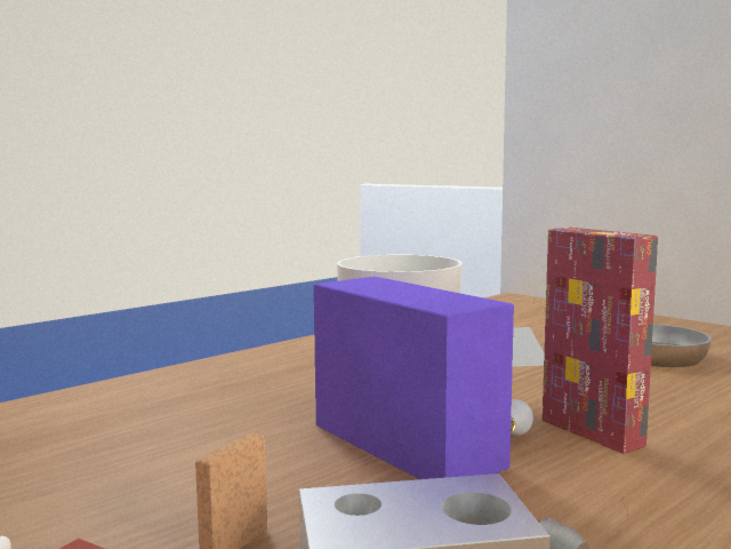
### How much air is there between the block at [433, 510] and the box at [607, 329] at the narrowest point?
About 5 inches.

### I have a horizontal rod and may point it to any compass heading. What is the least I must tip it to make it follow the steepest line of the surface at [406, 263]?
About 89 deg.

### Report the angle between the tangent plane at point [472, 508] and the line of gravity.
About 0 deg.

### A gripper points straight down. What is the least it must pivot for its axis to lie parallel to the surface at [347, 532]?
About 90 deg.

